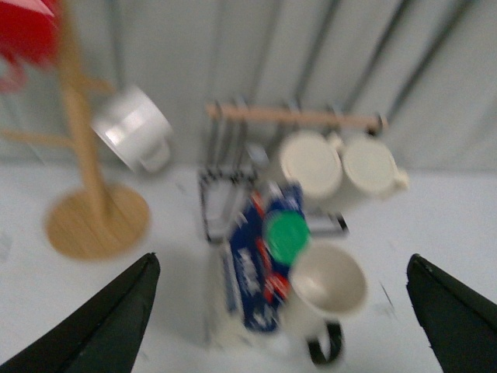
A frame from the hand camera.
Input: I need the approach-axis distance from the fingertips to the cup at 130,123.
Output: 24.0 cm
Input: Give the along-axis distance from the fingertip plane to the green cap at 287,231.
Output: 9.5 cm
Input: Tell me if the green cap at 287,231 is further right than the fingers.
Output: Yes
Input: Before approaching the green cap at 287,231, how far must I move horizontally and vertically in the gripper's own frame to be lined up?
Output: 1.8 cm to the right / 6.2 cm down
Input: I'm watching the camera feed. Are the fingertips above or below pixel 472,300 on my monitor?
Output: Above
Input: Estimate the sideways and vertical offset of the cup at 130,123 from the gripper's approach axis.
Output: 13.3 cm to the left / 3.2 cm down
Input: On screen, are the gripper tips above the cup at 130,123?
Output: No
